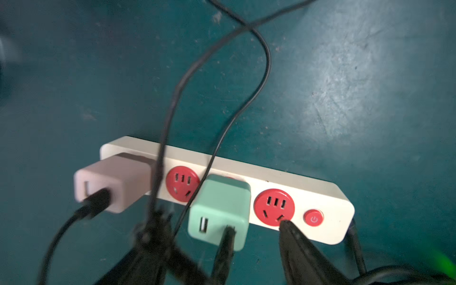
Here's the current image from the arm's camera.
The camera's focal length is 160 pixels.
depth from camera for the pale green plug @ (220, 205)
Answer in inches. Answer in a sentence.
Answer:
The distance between the lens and the pale green plug @ (220, 205) is 4.3 inches.
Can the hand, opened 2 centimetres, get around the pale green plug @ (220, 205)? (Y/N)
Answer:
N
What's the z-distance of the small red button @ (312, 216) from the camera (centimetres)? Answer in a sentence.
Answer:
The estimated depth of the small red button @ (312, 216) from the camera is 14.0 centimetres.
